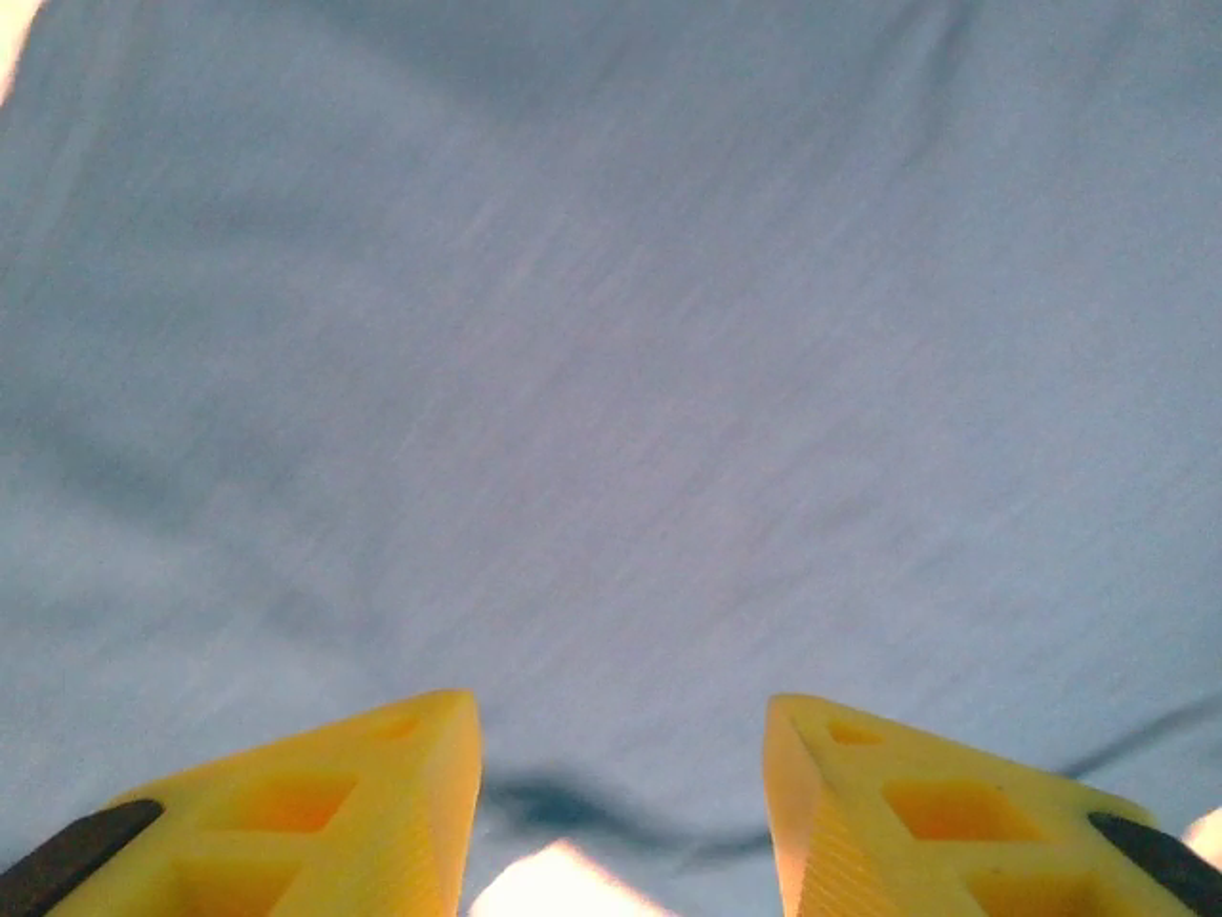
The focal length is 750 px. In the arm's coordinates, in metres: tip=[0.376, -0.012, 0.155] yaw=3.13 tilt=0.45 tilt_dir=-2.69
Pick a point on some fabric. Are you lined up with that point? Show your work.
Fabric: at (611, 344)
Where the gripper would land: (429, 449)
Error right in the image ≈ 0.059 m
Error up in the image ≈ 0.029 m
Image right, in the arm's axes = (cos(yaw), sin(yaw)) = (cos(3.13), sin(3.13)) = (-1.000, 0.012)
Image up, in the arm's axes = (-sin(yaw), cos(yaw)) = (-0.012, -1.000)
Move = error right × image right + error up × image up = 0.059 × (-1.000, 0.012) + 0.029 × (-0.012, -1.000) = (-0.059, -0.028) m
New position = tip + move = (0.376, -0.012) + (-0.059, -0.028) = (0.317, -0.040) m
Distance to move = √((-0.059)² + (-0.028)²) = 0.065 m
Lined up (within 0.02 m)? 0.065 ≥ 0.02, so no
